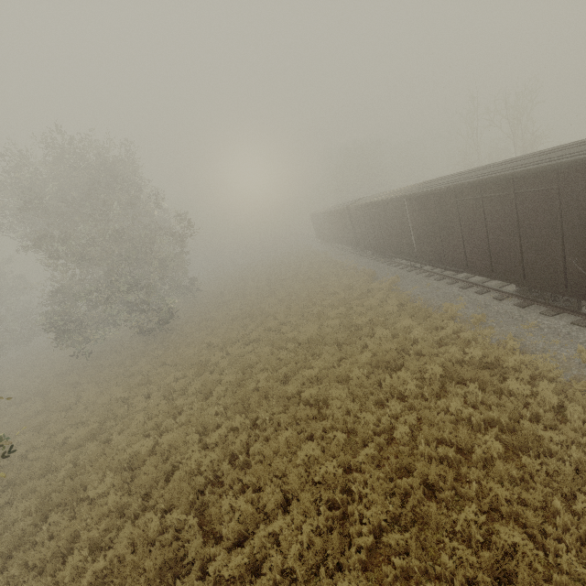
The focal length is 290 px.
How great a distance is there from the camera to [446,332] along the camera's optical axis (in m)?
11.2

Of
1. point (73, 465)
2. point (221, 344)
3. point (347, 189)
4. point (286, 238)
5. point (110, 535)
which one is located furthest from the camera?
point (286, 238)

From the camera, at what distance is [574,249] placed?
763 cm

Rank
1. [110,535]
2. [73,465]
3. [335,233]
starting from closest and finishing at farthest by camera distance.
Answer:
[110,535]
[73,465]
[335,233]

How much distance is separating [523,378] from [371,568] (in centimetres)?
633

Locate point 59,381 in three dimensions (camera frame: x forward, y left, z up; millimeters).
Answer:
(20625, 16403, -6220)

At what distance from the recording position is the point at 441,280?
15.5 m

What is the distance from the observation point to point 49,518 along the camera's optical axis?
8.34 m

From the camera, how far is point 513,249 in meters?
9.52

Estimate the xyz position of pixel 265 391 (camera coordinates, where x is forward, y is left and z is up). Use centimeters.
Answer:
(1095, 104, -368)

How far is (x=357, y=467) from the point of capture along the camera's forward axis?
7.27 metres

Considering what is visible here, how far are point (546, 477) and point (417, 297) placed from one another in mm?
10228

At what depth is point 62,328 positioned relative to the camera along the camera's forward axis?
20344 millimetres

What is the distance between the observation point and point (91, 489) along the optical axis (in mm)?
9148

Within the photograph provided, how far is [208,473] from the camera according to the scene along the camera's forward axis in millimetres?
8312

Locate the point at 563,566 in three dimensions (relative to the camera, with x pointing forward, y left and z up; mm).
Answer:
(4430, -4091, -4132)

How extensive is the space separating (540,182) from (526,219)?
44.5 inches

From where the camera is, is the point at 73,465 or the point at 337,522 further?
the point at 73,465

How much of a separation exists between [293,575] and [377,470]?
8.59 ft

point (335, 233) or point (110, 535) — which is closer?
point (110, 535)

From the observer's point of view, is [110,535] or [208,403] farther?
[208,403]
